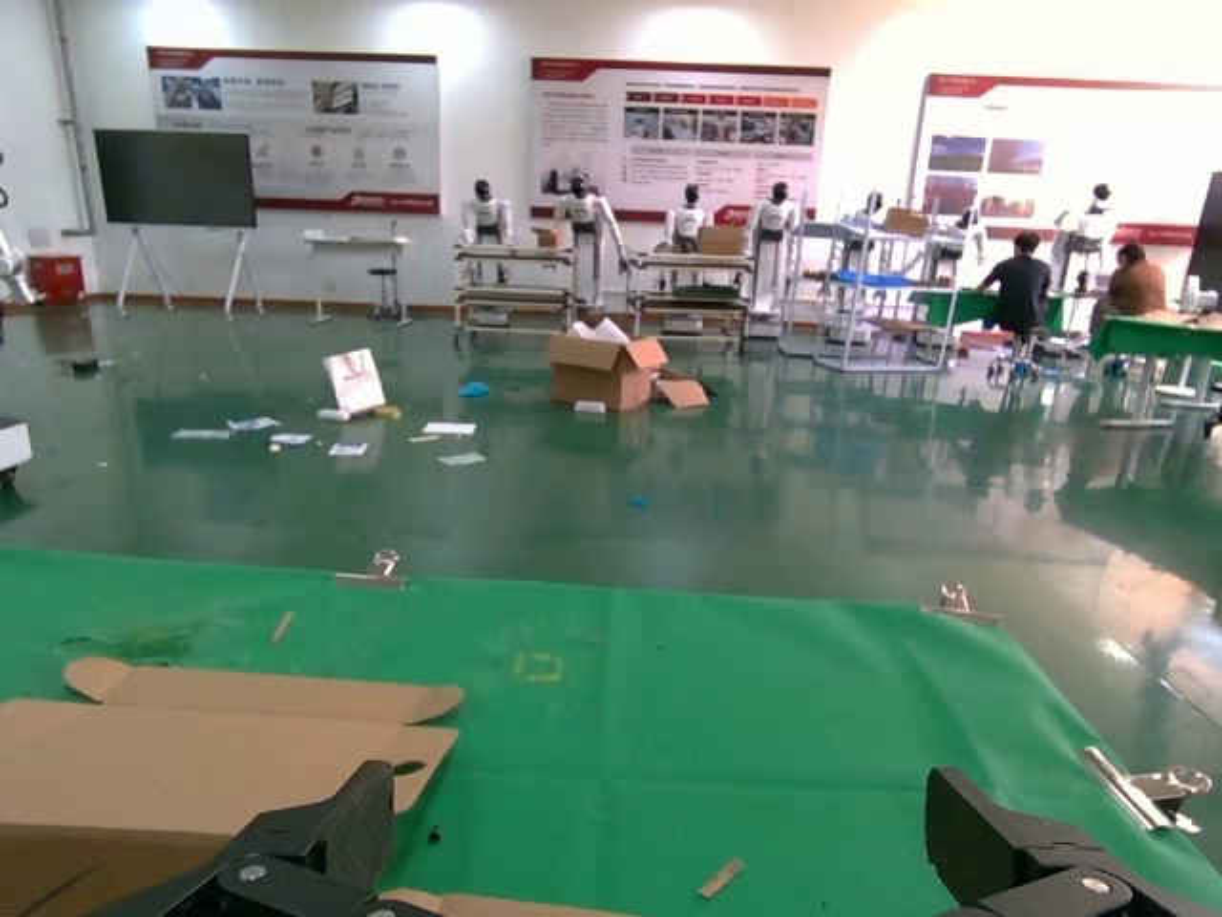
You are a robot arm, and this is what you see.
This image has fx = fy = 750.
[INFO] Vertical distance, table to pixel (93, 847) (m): 0.039
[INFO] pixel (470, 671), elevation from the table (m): 0.000
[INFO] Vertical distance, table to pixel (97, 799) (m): 0.041
